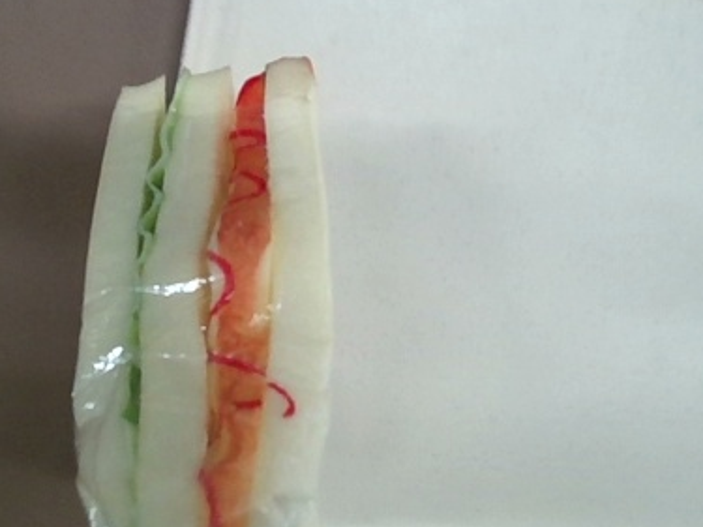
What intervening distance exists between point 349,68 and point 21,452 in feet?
0.622

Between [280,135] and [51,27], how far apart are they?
141 millimetres

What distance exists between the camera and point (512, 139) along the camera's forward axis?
263 millimetres

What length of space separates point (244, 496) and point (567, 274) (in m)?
0.188

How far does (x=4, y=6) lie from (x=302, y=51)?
0.103 m

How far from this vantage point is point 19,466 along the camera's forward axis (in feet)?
0.901

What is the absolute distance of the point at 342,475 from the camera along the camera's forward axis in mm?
286

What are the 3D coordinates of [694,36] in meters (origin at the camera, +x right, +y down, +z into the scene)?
(0.121, -0.081, 0.261)

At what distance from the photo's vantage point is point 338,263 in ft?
0.869

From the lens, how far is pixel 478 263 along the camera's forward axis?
0.894 ft

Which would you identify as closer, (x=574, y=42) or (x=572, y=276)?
(x=574, y=42)

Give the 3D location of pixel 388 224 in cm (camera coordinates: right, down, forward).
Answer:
(1.3, -1.4, 26.4)

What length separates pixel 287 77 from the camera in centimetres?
14.7

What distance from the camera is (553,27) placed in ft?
0.836

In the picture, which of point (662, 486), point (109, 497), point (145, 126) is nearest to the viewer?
point (109, 497)

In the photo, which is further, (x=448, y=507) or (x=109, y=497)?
(x=448, y=507)

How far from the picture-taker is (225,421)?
12.3cm

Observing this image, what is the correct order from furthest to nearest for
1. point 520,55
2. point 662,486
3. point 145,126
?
point 662,486
point 520,55
point 145,126

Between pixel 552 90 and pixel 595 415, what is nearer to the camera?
pixel 552 90

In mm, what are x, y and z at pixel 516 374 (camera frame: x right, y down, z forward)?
(62, 42, 285)

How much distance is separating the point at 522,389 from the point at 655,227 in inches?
3.08

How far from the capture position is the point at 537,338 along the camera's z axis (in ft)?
0.927
